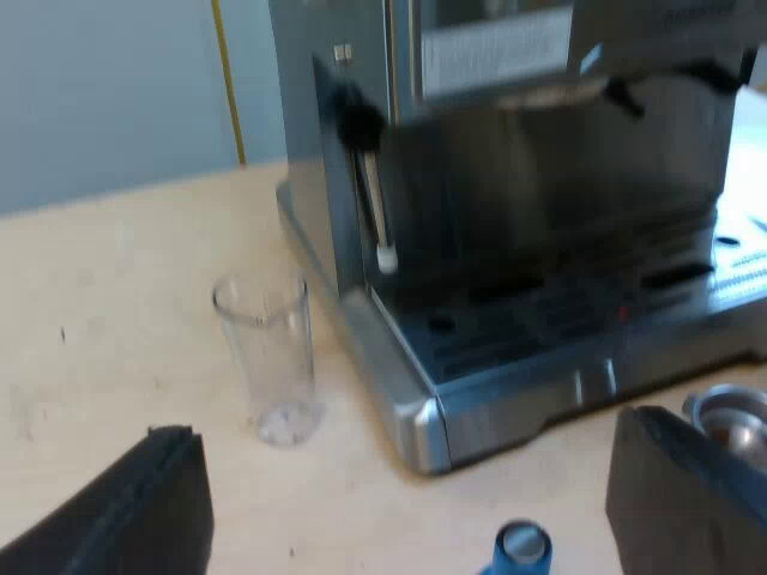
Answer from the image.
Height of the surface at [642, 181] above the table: 8.2 centimeters
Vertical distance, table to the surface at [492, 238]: 6.8 centimeters
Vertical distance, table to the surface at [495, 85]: 23.0 centimeters
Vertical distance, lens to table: 35.5 centimeters
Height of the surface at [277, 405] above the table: 3.8 centimeters
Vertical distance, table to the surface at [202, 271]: 0.0 centimeters
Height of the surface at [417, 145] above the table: 15.1 centimeters
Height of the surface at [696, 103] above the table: 13.4 centimeters
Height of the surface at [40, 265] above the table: 0.0 centimeters
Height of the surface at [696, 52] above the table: 22.5 centimeters
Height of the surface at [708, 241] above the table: 5.6 centimeters
